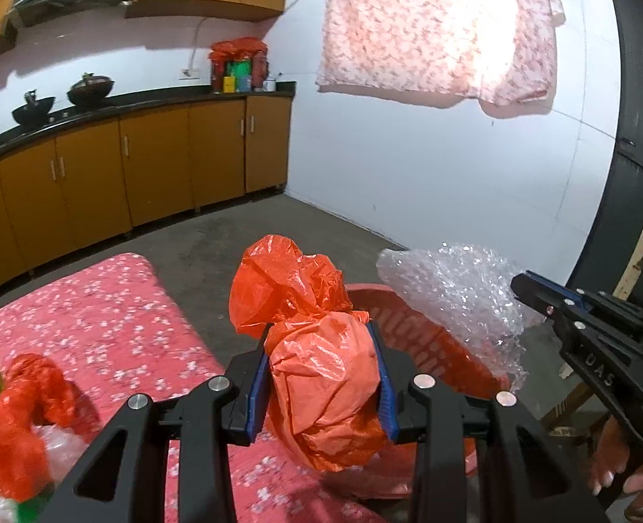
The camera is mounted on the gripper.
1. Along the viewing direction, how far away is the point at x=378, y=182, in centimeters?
147.1
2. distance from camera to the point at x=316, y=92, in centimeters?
153.7
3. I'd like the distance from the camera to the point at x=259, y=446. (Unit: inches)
7.0
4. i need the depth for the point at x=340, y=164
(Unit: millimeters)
1614
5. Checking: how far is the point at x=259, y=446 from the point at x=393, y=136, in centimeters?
142.6
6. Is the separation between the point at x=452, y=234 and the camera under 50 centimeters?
no
